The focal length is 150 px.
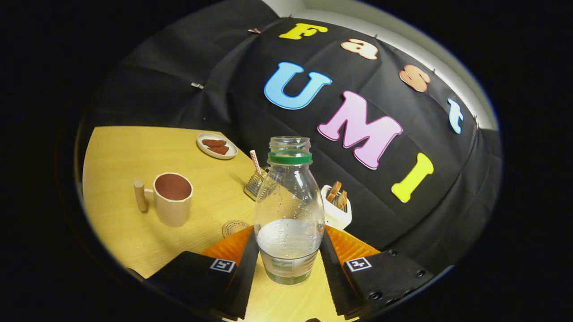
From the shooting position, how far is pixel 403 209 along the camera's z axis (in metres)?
0.571

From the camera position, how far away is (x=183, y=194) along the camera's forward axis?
23.9 centimetres

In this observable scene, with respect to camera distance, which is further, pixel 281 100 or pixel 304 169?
pixel 281 100

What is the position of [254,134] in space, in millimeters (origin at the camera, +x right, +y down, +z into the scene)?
(-195, -199, 757)

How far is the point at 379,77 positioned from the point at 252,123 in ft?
2.490

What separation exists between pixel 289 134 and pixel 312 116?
0.494 ft

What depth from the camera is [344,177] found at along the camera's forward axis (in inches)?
25.35

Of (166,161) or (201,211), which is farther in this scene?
(166,161)

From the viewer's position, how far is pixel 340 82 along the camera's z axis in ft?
1.901

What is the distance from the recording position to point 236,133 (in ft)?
2.614

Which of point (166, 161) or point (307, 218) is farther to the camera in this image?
point (166, 161)

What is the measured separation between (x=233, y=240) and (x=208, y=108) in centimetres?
103.9

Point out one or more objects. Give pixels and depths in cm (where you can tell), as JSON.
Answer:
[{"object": "bottle", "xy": [289, 210], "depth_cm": 10.0}, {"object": "cup", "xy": [173, 198]}, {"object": "wire holder", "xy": [256, 184]}, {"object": "small plate", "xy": [216, 146], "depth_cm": 61.9}, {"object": "coaster", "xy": [233, 228], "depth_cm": 30.2}, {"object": "counter", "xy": [116, 152]}]

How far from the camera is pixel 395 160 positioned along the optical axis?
22.08 inches

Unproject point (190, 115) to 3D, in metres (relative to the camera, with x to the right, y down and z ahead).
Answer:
(-0.741, -0.439, 0.841)

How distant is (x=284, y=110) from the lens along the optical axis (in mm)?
684

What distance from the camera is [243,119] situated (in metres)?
0.767

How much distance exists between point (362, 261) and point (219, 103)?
105.9 centimetres
